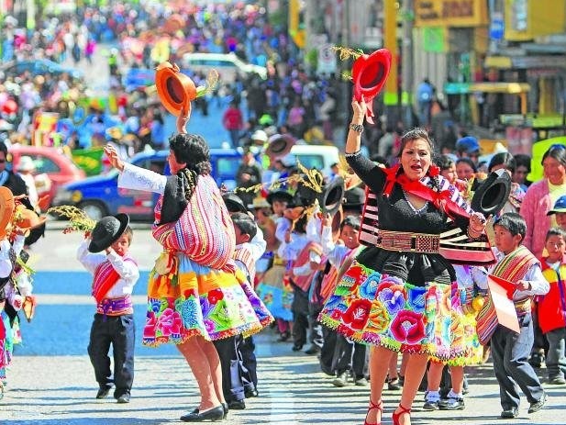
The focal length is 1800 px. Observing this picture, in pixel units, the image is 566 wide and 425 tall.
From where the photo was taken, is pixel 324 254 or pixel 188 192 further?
pixel 324 254

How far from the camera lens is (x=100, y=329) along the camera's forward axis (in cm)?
1208

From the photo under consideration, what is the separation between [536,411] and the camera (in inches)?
439

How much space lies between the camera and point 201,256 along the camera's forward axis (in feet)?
34.6

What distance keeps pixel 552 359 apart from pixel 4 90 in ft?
145

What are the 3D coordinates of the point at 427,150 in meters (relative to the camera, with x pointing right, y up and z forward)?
(0.80, 0.34, 10.04)

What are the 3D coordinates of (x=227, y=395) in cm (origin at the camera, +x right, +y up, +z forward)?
(-36, -116, 1146)

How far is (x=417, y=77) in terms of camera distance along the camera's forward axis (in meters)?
55.5

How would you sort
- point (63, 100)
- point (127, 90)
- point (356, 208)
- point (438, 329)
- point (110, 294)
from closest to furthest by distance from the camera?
1. point (438, 329)
2. point (110, 294)
3. point (356, 208)
4. point (63, 100)
5. point (127, 90)

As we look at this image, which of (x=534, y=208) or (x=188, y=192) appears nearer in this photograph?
(x=188, y=192)

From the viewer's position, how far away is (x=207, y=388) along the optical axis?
10729 mm

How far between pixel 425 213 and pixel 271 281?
6.09 metres

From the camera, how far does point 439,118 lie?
1395 inches

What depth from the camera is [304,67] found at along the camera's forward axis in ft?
236

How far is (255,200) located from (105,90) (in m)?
58.1

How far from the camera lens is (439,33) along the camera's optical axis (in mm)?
49211

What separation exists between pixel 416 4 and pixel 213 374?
38529 millimetres

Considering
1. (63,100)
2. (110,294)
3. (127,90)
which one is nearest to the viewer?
(110,294)

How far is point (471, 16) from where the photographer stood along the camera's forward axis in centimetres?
4465

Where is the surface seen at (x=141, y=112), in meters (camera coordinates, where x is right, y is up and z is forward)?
(-3.75, 2.65, 47.78)

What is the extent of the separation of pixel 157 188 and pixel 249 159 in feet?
37.1

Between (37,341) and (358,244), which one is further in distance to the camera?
(37,341)

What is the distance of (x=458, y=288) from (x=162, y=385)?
142 inches
